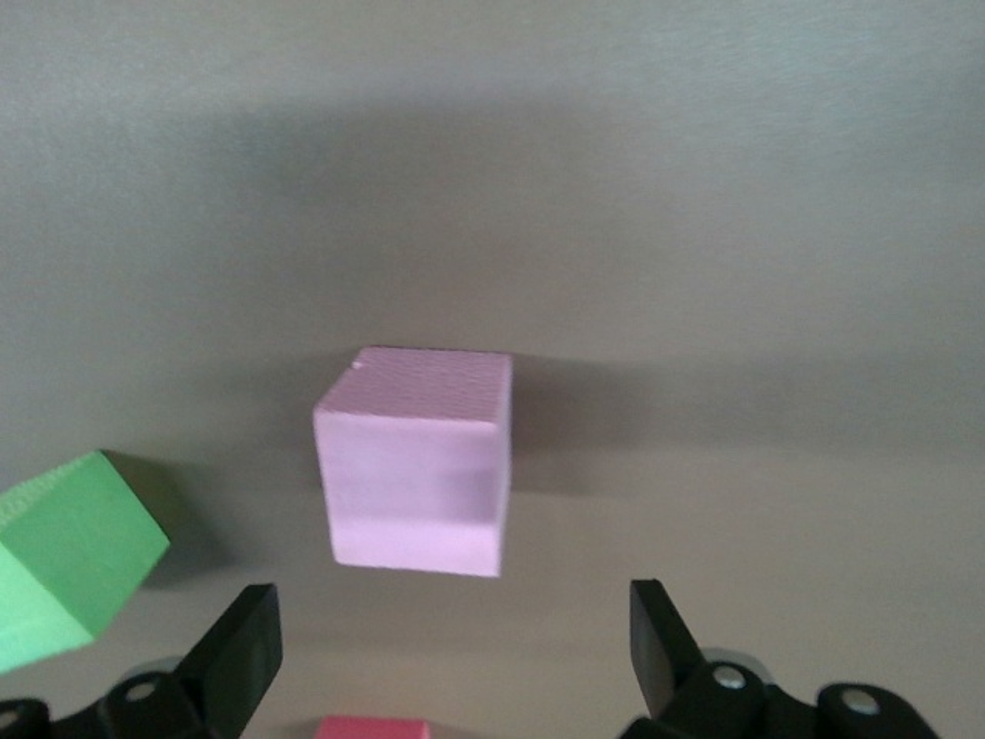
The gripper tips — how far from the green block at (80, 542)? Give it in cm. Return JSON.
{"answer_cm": 19.1}
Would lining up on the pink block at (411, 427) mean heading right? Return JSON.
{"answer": false}
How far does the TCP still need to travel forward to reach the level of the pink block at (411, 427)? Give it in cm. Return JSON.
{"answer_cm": 3.0}
